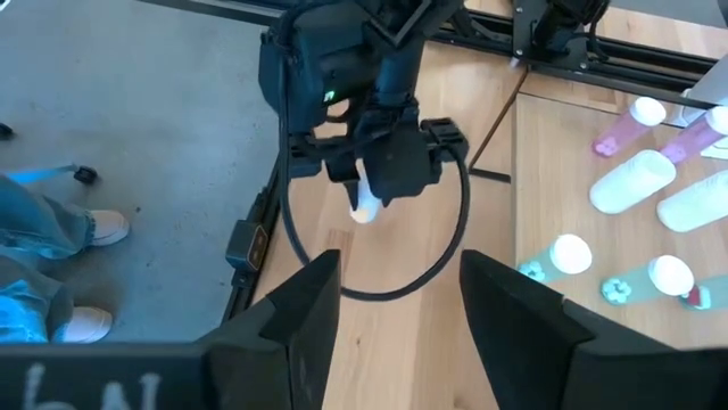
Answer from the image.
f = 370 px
Does the white cap located at (671, 273) lie on the left-hand or right-hand side of the gripper? Answer: right
My fingers need to get to the pink bottle located at (645, 114). Left or right, up or down, forward or back, by how much each (centimetres)? Use signs: + is left and up and forward. Answer: [-23, +2, +23]
How much more must the gripper move forward for its fingers to be level with the white cap located at (671, 273) (centimetres)? Answer: 12
